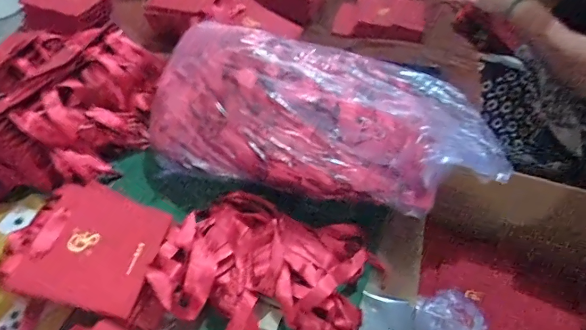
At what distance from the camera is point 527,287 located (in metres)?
0.838

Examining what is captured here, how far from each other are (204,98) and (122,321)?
0.286 metres

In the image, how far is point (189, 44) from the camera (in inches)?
23.86

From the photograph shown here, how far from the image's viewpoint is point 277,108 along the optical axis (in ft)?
1.692

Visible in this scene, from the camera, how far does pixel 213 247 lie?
1.720ft

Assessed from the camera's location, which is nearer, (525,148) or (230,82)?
(230,82)

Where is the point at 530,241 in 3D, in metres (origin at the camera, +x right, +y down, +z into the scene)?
(0.461, 0.148, 0.809)

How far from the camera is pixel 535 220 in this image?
78.8 cm

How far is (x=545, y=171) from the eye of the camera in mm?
887

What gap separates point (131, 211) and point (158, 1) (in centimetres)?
62.4

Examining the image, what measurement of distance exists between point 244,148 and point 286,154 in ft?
0.202

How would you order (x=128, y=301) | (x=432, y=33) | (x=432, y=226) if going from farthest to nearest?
1. (x=432, y=33)
2. (x=432, y=226)
3. (x=128, y=301)

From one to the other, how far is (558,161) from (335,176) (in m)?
0.609

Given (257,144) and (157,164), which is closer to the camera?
(257,144)

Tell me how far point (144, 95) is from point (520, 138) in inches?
29.69

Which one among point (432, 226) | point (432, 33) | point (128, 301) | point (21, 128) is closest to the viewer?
point (128, 301)

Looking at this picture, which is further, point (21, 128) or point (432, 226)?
point (432, 226)

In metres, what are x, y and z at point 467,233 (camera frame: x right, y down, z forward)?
(0.346, 0.136, 0.831)

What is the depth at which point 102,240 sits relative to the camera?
1.700 ft

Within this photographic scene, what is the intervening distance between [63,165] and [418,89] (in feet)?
1.690

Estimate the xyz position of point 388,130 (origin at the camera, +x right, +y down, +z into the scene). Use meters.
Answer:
(0.123, -0.045, 0.534)

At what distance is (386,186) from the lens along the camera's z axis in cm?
50.8

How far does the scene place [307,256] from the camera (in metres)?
0.538
